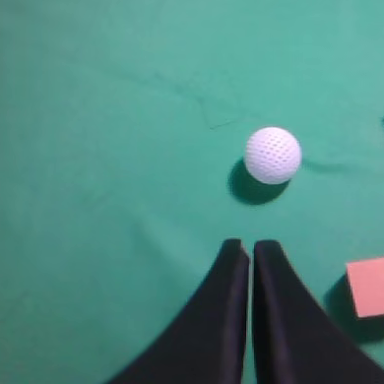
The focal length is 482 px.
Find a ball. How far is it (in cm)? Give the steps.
Position in the image: (274, 155)
Edge pixels: (267, 184), (279, 127)
Span in the image = sqrt((279 - 267)^2 + (184 - 127)^2) = 58 px
Real span: about 4.0 cm
Depth = focal length * real span / span in the image = 482 * 4.0 / 58 = 33.2 cm
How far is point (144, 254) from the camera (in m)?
0.349
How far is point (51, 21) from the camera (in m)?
0.467
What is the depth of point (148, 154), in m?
0.385
